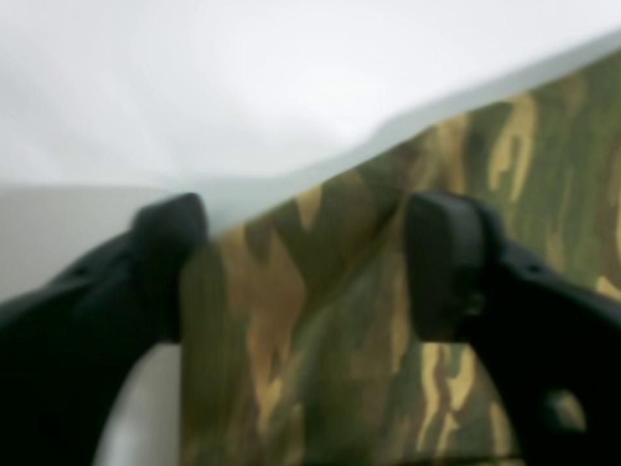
how about the spot at (215,96), is it farther than 6.3 centimeters from the camera
True or false? Answer: True
Tell me: the spot at (598,235) or the spot at (373,178), which is nearer the camera? Answer in a sentence. Answer: Checking the spot at (598,235) against the spot at (373,178), the one with less depth is the spot at (373,178).
depth from camera for the spot at (17,253)
Answer in a sentence. Answer: In camera coordinates, the spot at (17,253) has a depth of 11.5 centimeters.
If you measured straight from the spot at (108,112) to the spot at (598,235) with a ruler, what would you get? Answer in a sentence. Answer: Measured in 3D, the distance from the spot at (108,112) to the spot at (598,235) is 18.2 centimeters.
How far away from the viewer does the spot at (108,112) sit? Answer in a sentence. Answer: The spot at (108,112) lies at roughly 11.7 centimeters from the camera.
Give me the range from the camera to the spot at (182,114). Answer in a sentence. Answer: In this image, the depth of the spot at (182,114) is roughly 12.0 centimeters.
